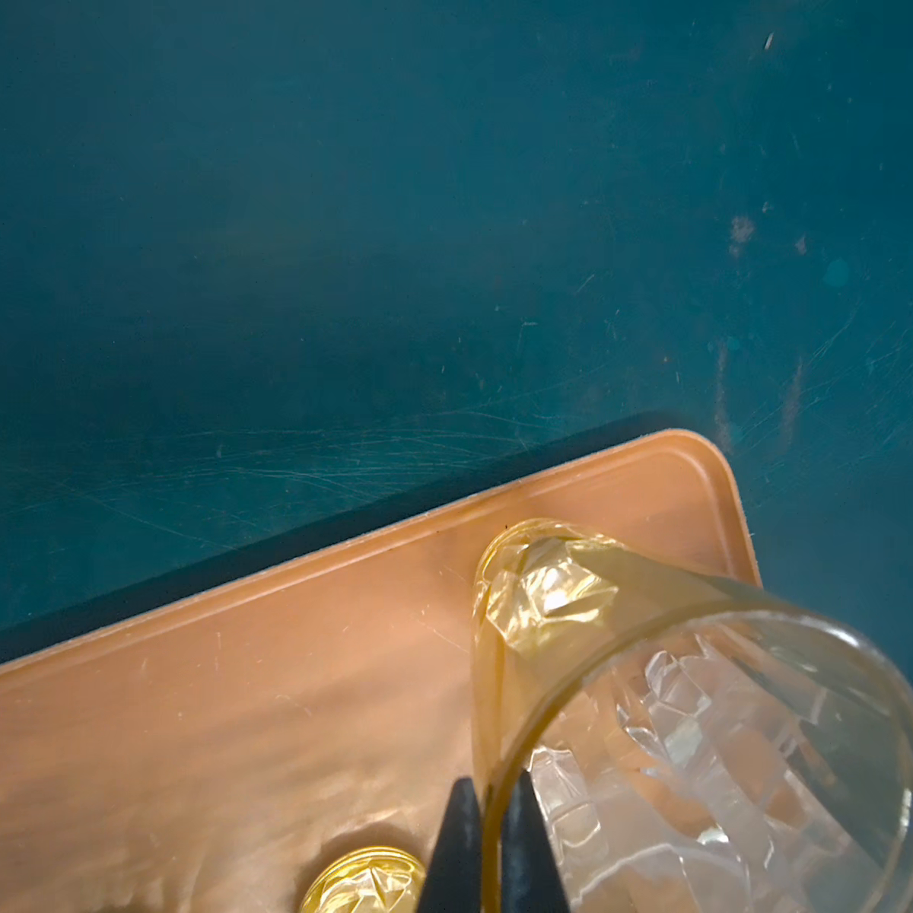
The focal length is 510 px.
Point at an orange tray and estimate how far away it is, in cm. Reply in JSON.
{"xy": [161, 765], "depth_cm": 20.0}
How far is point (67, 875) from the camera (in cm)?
19.2
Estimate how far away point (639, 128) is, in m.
0.262
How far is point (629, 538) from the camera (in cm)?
25.7
